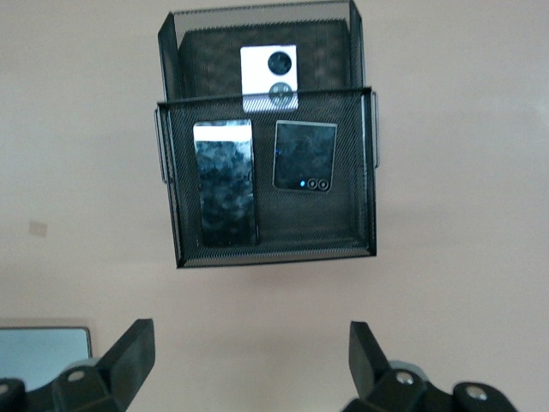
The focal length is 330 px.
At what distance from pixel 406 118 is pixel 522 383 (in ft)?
1.692

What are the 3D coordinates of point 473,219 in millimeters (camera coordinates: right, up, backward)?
(329, -20, -552)

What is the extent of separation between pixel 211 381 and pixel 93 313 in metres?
0.243

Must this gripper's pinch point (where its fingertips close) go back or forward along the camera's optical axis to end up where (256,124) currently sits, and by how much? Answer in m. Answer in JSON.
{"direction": "forward", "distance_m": 0.239}

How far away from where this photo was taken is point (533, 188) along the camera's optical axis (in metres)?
0.544

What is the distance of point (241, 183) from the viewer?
416 millimetres

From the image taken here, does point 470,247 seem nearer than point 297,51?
No

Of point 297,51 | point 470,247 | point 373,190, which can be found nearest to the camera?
point 373,190

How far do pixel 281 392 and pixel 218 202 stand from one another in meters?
0.392

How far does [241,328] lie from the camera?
58.1 centimetres

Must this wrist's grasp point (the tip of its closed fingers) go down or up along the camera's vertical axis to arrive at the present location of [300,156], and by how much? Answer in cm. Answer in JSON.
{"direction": "up", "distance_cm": 12.1}

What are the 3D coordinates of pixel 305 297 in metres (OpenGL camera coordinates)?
(0.050, -0.155, -0.572)

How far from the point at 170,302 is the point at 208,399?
19.6cm

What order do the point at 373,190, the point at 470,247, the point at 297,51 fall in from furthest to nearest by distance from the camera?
the point at 470,247 > the point at 297,51 > the point at 373,190

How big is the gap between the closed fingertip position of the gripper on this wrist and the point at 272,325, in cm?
44.1

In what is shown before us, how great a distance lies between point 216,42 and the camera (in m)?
0.516

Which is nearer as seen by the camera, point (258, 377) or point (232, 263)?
point (232, 263)

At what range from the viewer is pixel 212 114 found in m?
0.402

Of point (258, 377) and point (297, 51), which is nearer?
point (297, 51)

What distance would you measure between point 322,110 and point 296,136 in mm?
44

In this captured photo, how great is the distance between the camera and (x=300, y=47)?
51.5cm

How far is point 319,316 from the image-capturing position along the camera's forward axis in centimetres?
57.6

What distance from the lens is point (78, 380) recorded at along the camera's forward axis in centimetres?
10.3

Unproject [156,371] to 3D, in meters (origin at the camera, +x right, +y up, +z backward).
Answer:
(-0.217, -0.296, -0.594)

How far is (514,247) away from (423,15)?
409 millimetres

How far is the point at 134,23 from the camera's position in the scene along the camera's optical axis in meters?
0.515

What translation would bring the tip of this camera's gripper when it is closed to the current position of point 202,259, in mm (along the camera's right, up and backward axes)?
(-82, -6, -255)
